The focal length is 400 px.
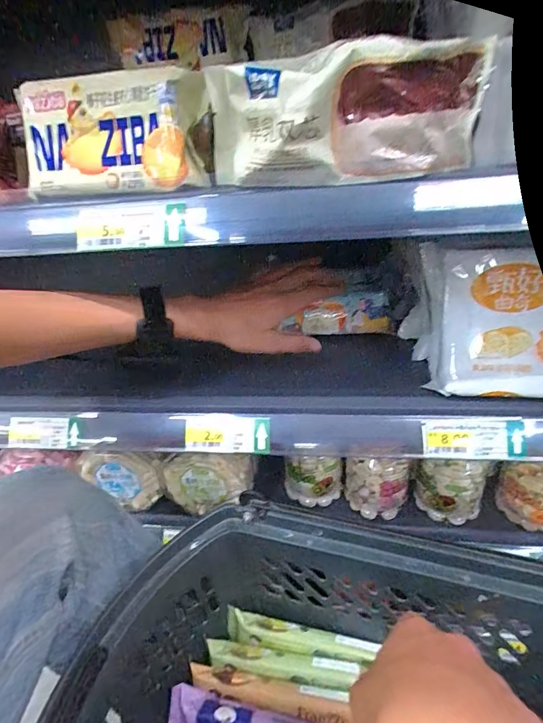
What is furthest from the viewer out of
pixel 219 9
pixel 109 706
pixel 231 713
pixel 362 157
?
pixel 219 9

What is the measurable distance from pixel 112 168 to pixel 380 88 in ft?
0.747

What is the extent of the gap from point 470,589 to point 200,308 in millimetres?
391

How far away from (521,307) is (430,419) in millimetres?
141

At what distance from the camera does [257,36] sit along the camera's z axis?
1.738ft

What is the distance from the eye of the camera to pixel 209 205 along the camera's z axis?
1.126 ft

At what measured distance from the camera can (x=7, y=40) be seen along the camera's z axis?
1.319 feet

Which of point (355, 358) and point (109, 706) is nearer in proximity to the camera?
point (109, 706)

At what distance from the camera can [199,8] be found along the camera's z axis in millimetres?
478

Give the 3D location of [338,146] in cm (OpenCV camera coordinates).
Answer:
(5.1, -16.3, 30.8)

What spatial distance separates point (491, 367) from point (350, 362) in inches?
7.74

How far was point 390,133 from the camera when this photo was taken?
11.82 inches

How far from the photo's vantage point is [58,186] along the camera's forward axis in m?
0.371

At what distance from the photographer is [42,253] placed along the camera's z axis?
354mm

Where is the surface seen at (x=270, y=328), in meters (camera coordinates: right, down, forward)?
(-0.001, -0.037, 0.447)

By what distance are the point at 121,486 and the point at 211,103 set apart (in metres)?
0.477

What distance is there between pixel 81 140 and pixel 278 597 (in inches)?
21.15

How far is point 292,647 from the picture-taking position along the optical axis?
1.559 feet

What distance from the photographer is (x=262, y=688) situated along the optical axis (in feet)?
1.447

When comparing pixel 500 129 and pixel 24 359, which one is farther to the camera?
pixel 24 359

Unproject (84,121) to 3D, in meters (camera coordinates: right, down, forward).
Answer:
(-0.163, -0.210, 0.354)

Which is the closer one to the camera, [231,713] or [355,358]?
[231,713]

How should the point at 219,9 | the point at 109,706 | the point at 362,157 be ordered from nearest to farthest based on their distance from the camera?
the point at 362,157 < the point at 109,706 < the point at 219,9
